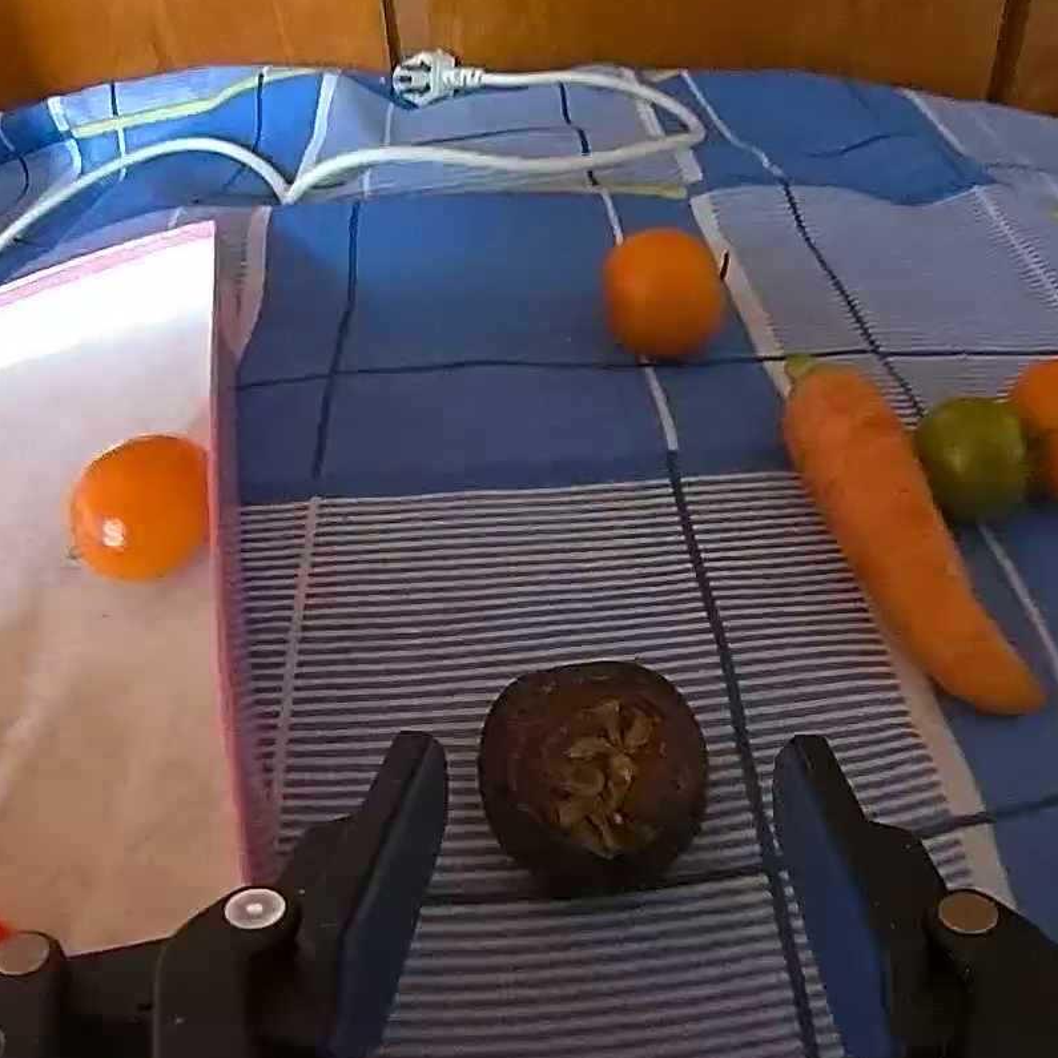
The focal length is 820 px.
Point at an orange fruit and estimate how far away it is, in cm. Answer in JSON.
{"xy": [662, 272], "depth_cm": 22.5}
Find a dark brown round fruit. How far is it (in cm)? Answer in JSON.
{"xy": [595, 759], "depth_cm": 13.1}
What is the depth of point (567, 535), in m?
0.195
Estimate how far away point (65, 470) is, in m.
0.200
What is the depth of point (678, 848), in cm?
13.0
